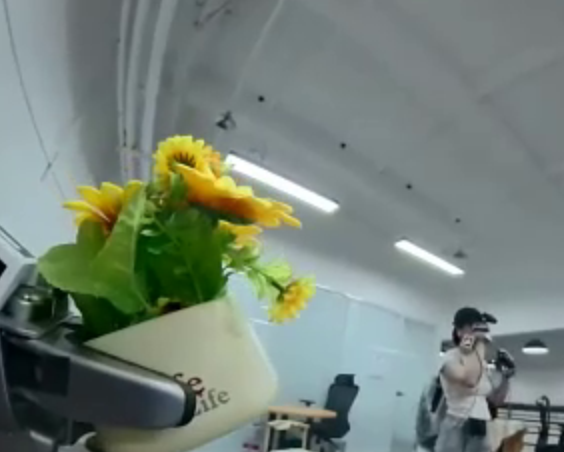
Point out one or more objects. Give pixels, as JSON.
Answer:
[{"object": "pot", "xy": [221, 365]}]

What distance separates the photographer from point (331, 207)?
11.529ft

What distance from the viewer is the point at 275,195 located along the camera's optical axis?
480.0cm

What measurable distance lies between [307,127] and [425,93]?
4.968ft

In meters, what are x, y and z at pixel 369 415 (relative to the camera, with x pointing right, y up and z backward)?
(1.243, -3.003, -4.060)

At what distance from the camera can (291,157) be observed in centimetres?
418.0

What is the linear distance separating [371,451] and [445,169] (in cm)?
452.5

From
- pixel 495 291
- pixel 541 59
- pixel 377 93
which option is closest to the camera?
pixel 541 59

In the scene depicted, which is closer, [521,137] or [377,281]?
[521,137]

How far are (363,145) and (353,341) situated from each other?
116.33 inches

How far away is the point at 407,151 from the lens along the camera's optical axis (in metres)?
3.74

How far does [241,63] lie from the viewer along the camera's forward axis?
135.96 inches

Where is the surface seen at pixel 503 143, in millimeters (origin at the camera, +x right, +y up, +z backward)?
(2459, 1146, -2989)

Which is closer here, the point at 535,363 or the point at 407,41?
the point at 407,41

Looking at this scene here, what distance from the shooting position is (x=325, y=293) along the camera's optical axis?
4644 millimetres

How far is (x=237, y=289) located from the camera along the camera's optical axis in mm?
4187

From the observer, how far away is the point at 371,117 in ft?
11.50

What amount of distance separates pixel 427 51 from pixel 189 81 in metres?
2.53
